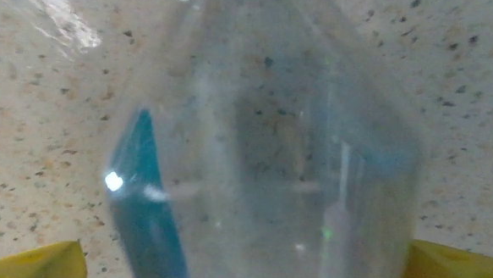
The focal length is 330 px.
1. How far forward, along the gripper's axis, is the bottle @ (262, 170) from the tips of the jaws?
2 cm
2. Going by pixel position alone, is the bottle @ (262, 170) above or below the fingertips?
above
